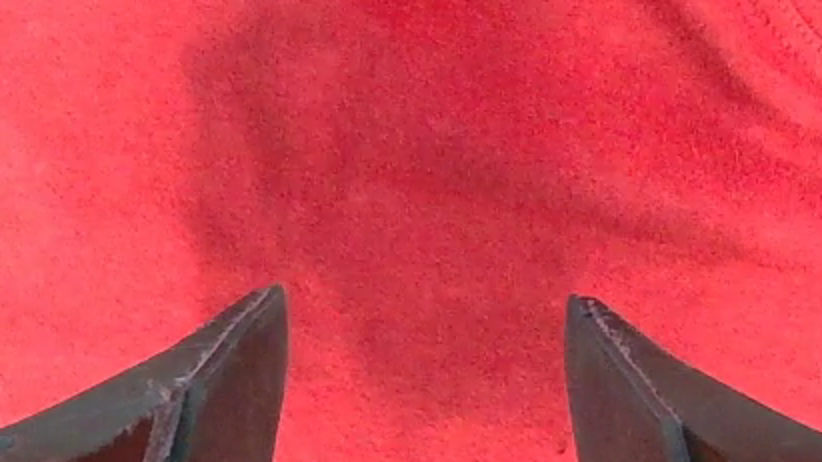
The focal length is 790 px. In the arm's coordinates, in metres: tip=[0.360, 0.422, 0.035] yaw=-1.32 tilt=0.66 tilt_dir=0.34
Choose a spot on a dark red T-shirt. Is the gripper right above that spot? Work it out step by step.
Dark red T-shirt: at (439, 39)
Going straight down, the gripper lands at: (427, 304)
Gap right in the picture ≈ 0.002 m
Gap up in the picture ≈ 0.052 m
Picture right, in the arm's axes = (cos(yaw), sin(yaw)) = (cos(-1.32), sin(-1.32)) = (0.248, -0.969)
Picture up, in the arm's axes = (-sin(yaw), cos(yaw)) = (0.969, 0.248)
Move = gap right · picture right + gap up · picture up = 0.002 · (0.248, -0.969) + 0.052 · (0.969, 0.248) = (0.051, 0.011) m
Target = tip + move = (0.360, 0.422) + (0.051, 0.011) = (0.411, 0.433) m
Distance to move = √(0.051² + 0.011²) = 0.052 m
Lined up (within 0.02 m)? 0.052 ≥ 0.02, so no
